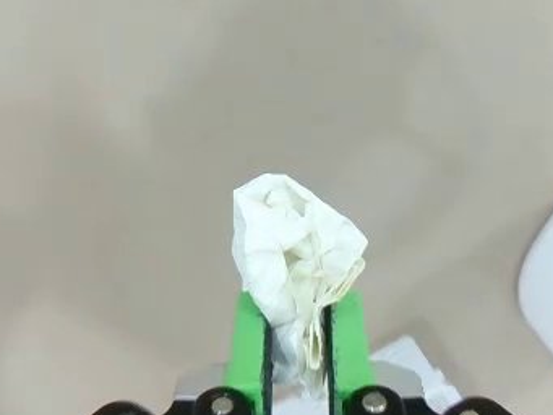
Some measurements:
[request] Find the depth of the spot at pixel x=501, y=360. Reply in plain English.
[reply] The estimated depth of the spot at pixel x=501, y=360 from the camera is 40.3 cm.
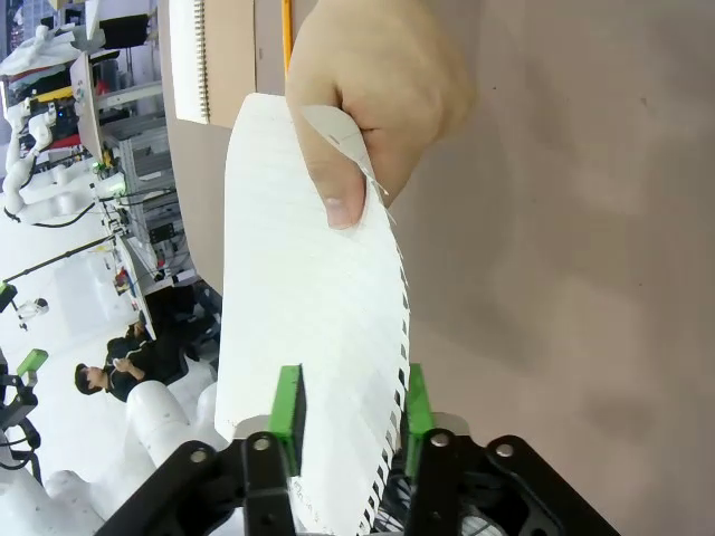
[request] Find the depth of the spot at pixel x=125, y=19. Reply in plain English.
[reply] The estimated depth of the spot at pixel x=125, y=19 from the camera is 263.3 cm.
